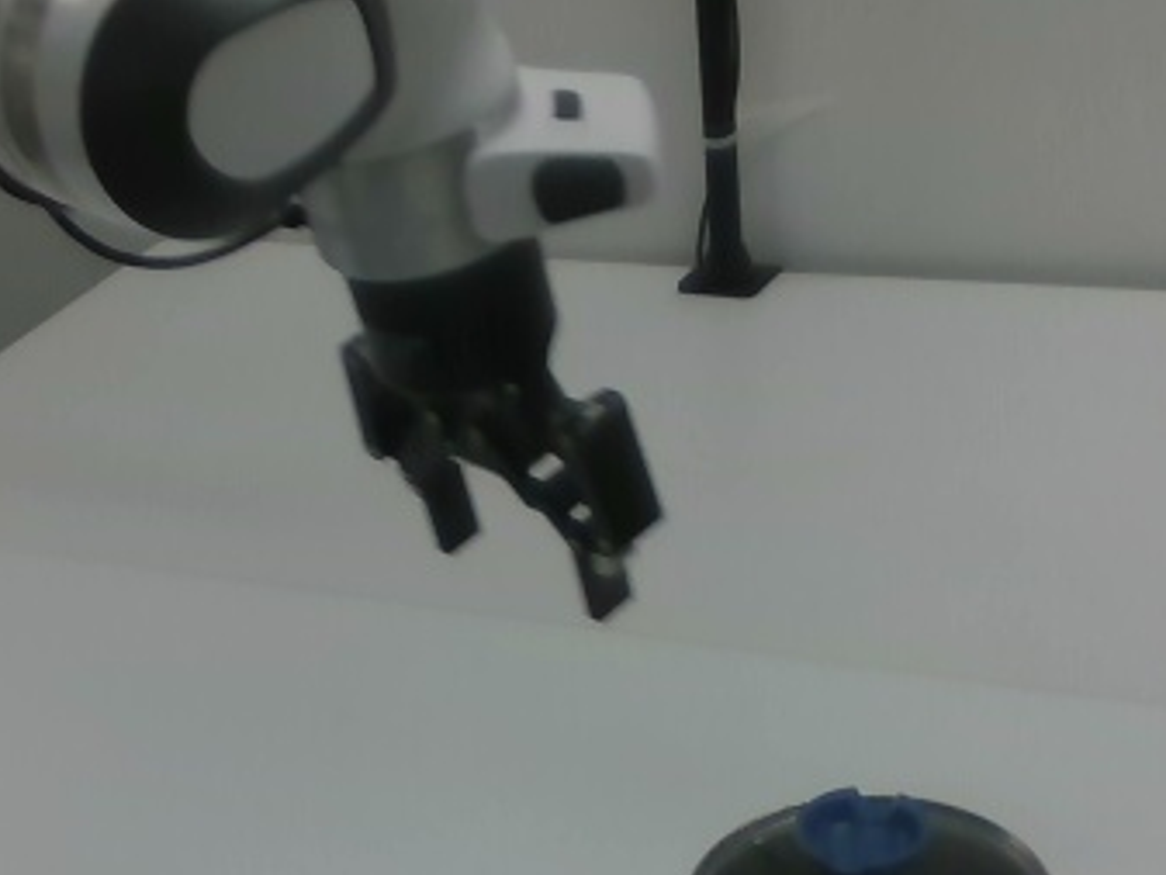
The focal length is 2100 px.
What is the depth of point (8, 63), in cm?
65.6
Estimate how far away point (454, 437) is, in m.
0.838
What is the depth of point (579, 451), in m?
0.775
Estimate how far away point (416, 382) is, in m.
0.784
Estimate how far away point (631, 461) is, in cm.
79.1
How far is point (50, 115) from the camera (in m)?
0.646
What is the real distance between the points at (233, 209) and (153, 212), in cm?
2.6
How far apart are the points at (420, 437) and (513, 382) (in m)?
0.073
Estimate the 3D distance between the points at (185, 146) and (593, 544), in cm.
25.0
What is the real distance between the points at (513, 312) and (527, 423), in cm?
4.4
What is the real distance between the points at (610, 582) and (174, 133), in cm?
27.6
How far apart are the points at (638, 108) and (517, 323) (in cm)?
8.7
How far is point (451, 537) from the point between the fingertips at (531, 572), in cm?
4.4
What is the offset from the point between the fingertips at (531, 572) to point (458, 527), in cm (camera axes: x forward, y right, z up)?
2.4, -3.0, 2.1
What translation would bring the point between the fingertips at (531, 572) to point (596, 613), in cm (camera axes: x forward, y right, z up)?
-4.0, 2.4, -1.9
